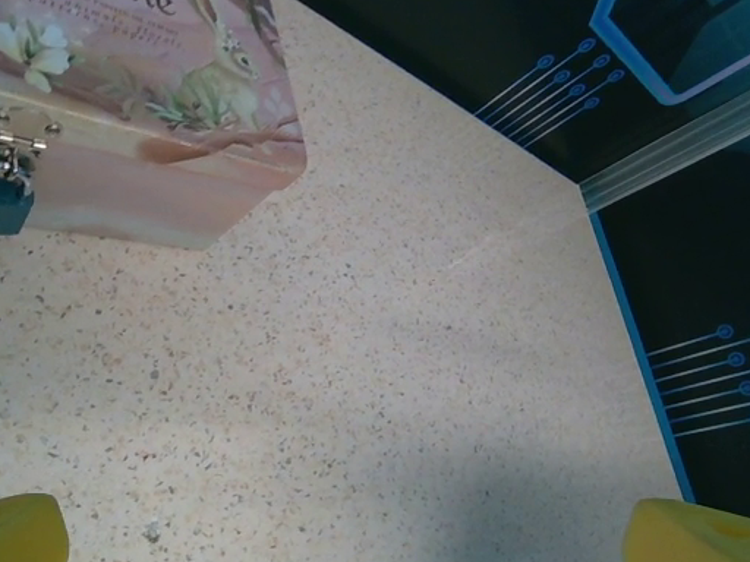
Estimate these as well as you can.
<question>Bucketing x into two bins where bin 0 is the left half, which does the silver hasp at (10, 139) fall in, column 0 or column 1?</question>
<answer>Column 0.</answer>
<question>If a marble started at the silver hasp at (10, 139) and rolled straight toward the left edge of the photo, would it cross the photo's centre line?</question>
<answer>No.</answer>
